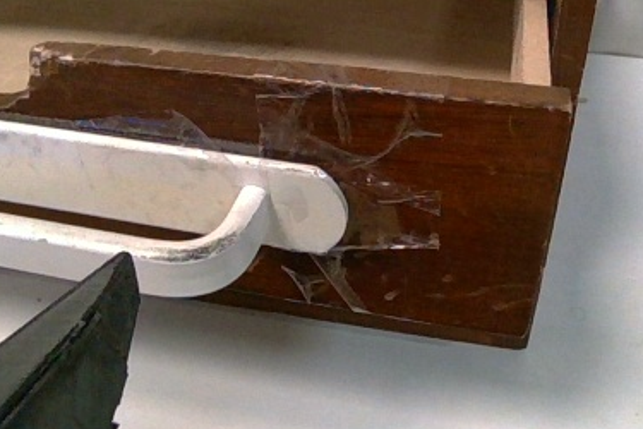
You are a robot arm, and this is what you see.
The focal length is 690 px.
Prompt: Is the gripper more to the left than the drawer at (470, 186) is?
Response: yes

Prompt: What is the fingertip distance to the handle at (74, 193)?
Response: 13.0 cm

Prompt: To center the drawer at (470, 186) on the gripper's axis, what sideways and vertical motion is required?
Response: right 2.2 cm, down 3.1 cm

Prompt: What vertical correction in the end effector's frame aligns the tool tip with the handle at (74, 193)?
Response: down 4.8 cm

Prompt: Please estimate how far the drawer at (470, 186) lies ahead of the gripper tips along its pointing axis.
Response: 6.3 cm

